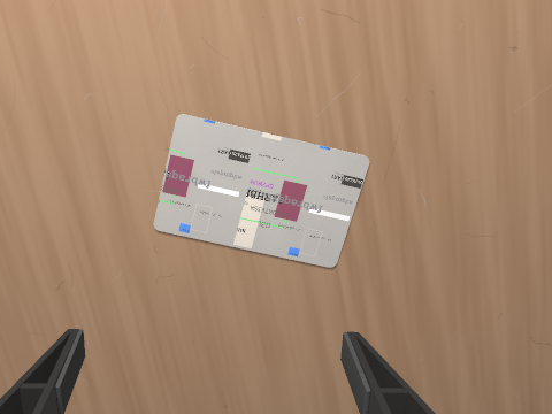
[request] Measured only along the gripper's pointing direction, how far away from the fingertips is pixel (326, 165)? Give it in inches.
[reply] Around 4.4 in
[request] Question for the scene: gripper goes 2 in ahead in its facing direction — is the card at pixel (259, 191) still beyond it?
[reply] Yes
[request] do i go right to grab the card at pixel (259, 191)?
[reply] Yes
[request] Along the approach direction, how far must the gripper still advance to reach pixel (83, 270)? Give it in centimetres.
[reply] Around 11.0 cm
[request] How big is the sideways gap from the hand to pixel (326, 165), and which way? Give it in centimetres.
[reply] Right 4.9 cm
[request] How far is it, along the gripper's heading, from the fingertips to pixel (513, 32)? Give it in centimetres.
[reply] Around 11.6 cm
